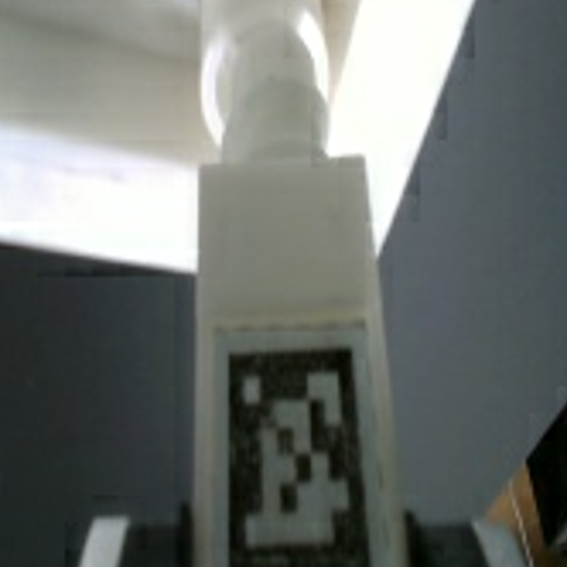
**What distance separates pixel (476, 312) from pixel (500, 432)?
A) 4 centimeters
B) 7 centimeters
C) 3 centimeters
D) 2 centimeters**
B) 7 centimeters

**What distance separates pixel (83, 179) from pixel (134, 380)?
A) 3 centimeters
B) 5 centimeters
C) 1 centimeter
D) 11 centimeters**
D) 11 centimeters

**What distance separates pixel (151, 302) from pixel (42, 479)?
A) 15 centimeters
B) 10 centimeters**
B) 10 centimeters

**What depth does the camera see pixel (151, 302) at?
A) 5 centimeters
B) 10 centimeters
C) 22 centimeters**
C) 22 centimeters

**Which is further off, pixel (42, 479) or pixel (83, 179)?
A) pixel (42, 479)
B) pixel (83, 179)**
A) pixel (42, 479)

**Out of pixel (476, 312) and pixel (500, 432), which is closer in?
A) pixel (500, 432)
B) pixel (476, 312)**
B) pixel (476, 312)

